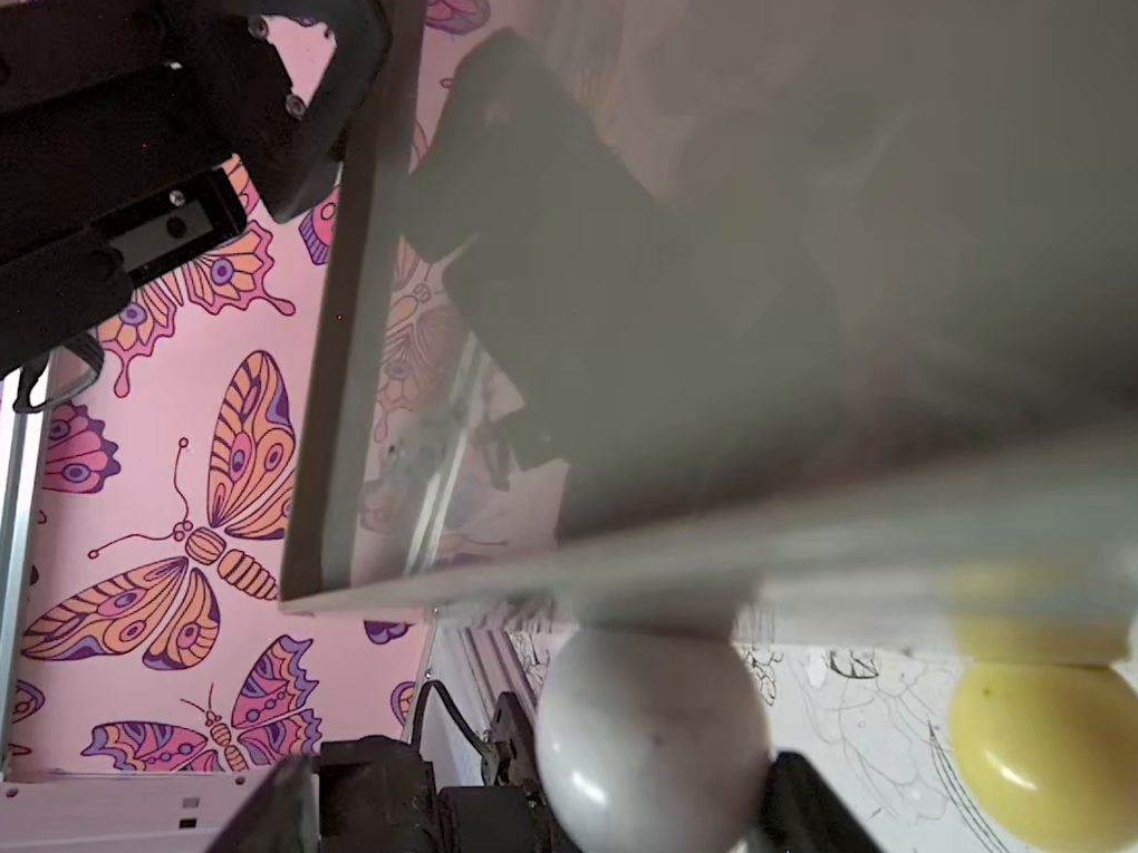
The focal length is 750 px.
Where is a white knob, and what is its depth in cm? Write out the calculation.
Position in the image: (645, 749)
Edge pixels: (538, 757), (770, 736)
Apparent size = sqrt((770 - 538)^2 + (757 - 736)^2) = 233 px
Physical size ≈ 2.5 cm
Distance = focal length * physical size / apparent size = 750 * 2.5 / 233 = 8.0 cm
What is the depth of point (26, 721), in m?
0.695
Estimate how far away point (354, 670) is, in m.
0.781
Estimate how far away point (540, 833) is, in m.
0.469
